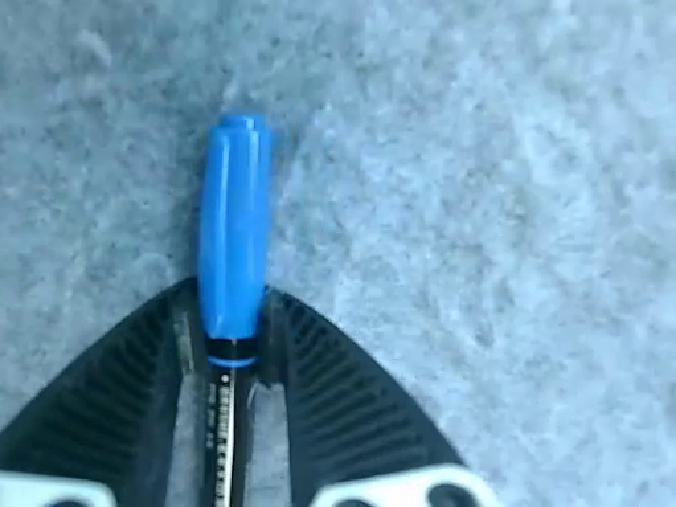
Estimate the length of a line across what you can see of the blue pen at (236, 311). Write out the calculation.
True size ≈ 1.1 cm
Edge pixels: (201, 310), (259, 312)
Apparent size = sqrt((259 - 201)^2 + (312 - 310)^2) = 58 px
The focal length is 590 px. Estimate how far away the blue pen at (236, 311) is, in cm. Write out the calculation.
Depth = focal length * true size / apparent size = 590 * 1.1 / 58 = 11.2 cm
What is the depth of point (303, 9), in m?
0.11
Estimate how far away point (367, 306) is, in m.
0.12
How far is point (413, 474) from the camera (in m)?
0.08
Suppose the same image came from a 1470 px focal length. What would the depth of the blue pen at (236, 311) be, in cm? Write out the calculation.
Depth = focal length * true size / apparent size = 1470 * 1.1 / 58 = 27.9 cm
